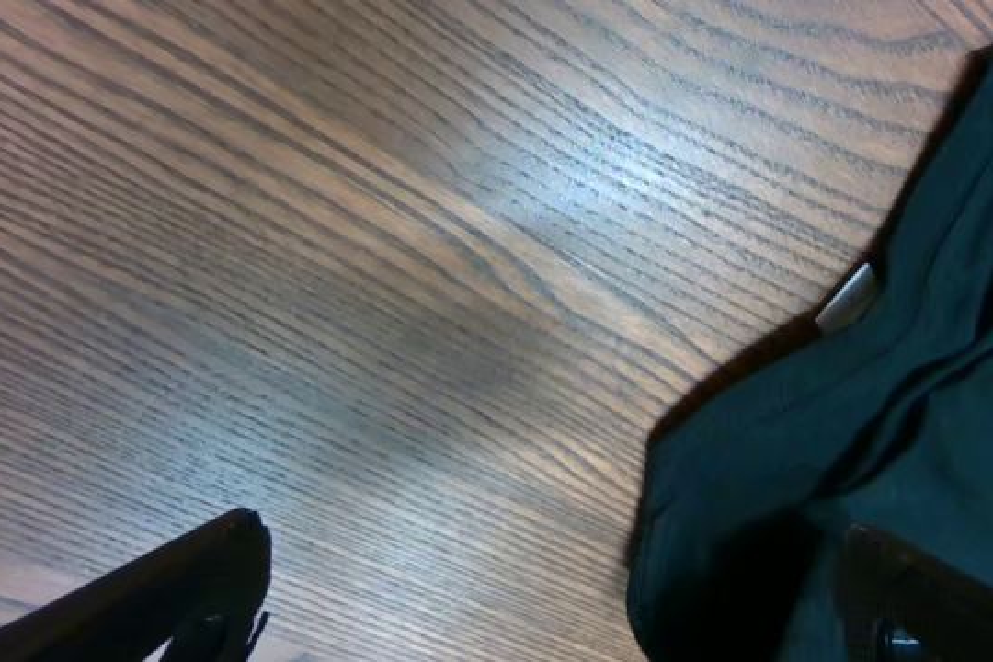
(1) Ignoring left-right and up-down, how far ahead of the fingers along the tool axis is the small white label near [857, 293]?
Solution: Approx. 118 mm
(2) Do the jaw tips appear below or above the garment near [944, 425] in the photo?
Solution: Below
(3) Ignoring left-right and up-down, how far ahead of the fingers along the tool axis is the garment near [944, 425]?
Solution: Approx. 113 mm
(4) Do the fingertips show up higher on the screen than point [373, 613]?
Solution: Yes
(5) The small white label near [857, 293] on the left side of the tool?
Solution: No
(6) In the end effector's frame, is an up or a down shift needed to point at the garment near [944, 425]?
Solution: Down
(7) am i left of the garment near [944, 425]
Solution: Yes
